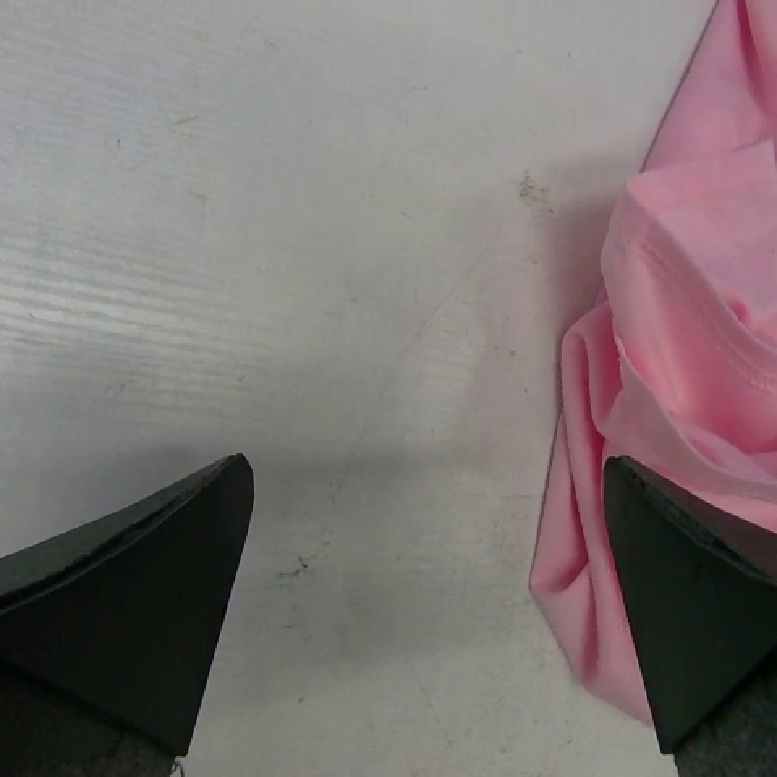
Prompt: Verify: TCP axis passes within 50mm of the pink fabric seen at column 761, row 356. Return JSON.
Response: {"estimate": false}

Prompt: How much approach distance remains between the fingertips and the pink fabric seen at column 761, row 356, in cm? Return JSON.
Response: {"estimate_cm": 7.2}

